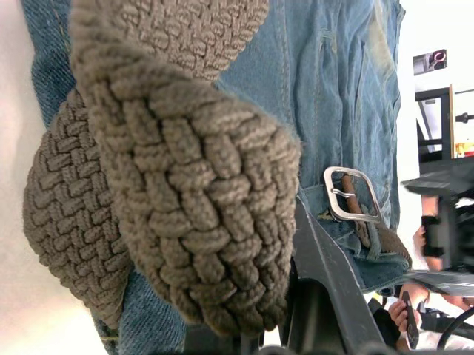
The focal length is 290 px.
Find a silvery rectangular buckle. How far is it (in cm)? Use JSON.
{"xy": [339, 214], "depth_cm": 21.2}
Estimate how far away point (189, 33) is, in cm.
8.9
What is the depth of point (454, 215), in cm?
20.9
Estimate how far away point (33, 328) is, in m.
0.094
